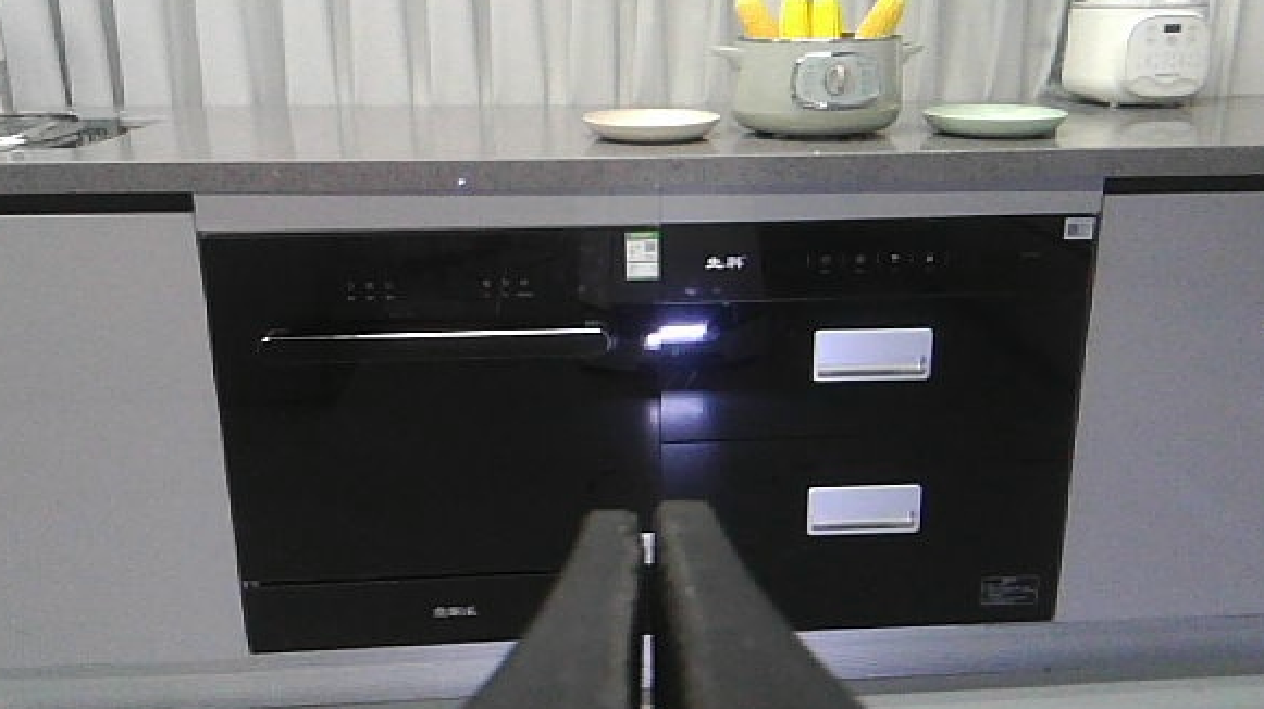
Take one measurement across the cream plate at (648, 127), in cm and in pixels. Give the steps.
Physical size ≈ 17.4 cm
Edges: (588, 127), (714, 127)
Size in the image = 714 - 588 = 126 px
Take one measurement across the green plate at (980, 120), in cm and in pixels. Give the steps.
Physical size ≈ 18.3 cm
Edges: (925, 120), (1064, 120)
Size in the image = 1064 - 925 = 139 px
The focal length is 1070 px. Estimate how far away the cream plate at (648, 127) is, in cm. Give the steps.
Distance from the camera = focal length * physical size / size in the image = 1070 * 17.4 / 126 = 147.8 cm
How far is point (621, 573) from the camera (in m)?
0.10
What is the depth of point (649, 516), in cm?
152.4
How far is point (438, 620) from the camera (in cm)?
154.9
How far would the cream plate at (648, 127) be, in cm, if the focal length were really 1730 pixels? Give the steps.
Distance from the camera = focal length * physical size / size in the image = 1730 * 17.4 / 126 = 238.9 cm
